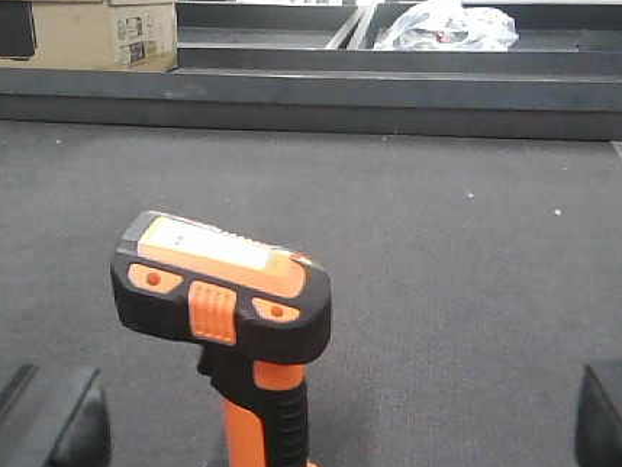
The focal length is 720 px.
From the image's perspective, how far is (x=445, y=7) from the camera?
164.9 centimetres

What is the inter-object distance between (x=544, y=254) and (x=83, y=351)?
1.361ft

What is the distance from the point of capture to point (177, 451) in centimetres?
46.5

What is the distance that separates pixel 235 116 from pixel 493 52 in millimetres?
434

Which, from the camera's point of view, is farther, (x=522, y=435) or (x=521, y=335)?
(x=521, y=335)

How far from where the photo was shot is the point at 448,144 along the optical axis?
3.011ft

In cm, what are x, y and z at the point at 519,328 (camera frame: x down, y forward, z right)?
(7.6, 57.1, 16.6)

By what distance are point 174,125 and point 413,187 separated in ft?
1.231

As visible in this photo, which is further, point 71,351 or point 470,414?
point 71,351

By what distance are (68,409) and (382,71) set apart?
1.104m

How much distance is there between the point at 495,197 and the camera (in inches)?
30.75

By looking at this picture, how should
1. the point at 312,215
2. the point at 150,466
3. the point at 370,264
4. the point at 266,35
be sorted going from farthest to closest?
the point at 266,35
the point at 312,215
the point at 370,264
the point at 150,466

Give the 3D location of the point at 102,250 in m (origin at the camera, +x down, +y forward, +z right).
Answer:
(0.016, 0.704, -0.202)

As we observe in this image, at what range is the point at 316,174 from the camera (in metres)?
0.848

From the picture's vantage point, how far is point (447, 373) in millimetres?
526

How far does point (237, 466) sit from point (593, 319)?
331mm

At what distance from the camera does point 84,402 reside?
0.332 feet

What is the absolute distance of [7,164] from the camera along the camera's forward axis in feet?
2.974

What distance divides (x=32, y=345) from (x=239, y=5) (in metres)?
1.444

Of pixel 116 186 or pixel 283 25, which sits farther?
pixel 283 25

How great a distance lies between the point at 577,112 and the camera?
899mm

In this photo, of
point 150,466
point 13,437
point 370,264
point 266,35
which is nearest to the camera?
point 13,437

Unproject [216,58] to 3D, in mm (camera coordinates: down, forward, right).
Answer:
(-296, 1217, -160)
